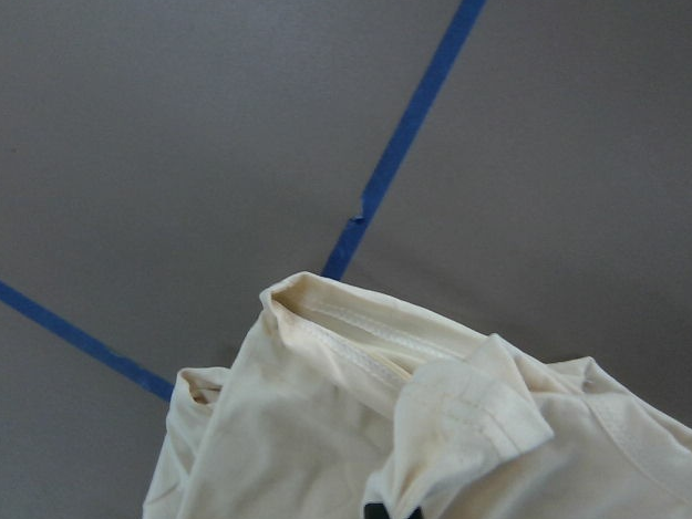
Input: Distance from camera: which is greater, the surface at (111,497) or the surface at (426,258)? Answer in a sentence.
Output: My answer is the surface at (111,497).
Input: Please determine how far apart the surface at (133,317) and the surface at (185,155) are. Answer in cm. Tell me briefly.
Output: 9 centimeters
Input: Say the depth of the surface at (133,317). Answer in cm. Answer in a sentence.
Output: It's roughly 27 centimeters from the lens.
Input: From this vantage point, how far off is the surface at (560,200), in cm? Tell me briefly.
Output: About 23 centimeters.
Input: please estimate depth for the surface at (185,155)
Answer in cm. Answer in a sentence.
Output: The camera is 26 centimeters from the surface at (185,155).
Input: Would you say the surface at (220,302) is behind the surface at (663,250), depth-wise, from the camera's view?
Output: yes
